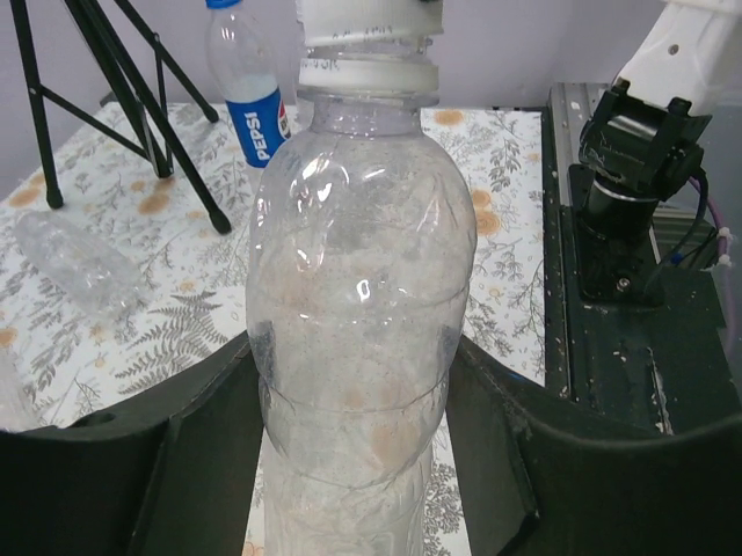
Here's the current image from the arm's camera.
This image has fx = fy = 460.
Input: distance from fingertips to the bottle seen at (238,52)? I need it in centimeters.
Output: 35.8 cm, roughly.
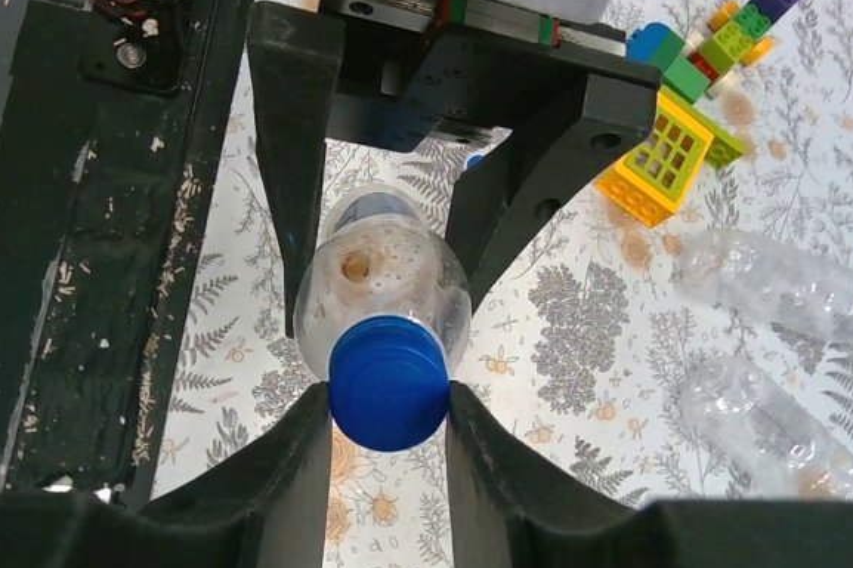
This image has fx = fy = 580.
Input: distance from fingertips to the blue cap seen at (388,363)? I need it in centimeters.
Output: 1.6 cm, roughly.
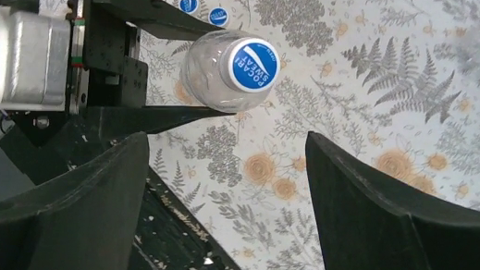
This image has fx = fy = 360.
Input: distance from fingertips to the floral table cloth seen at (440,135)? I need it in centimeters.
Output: 41.6 cm, roughly.
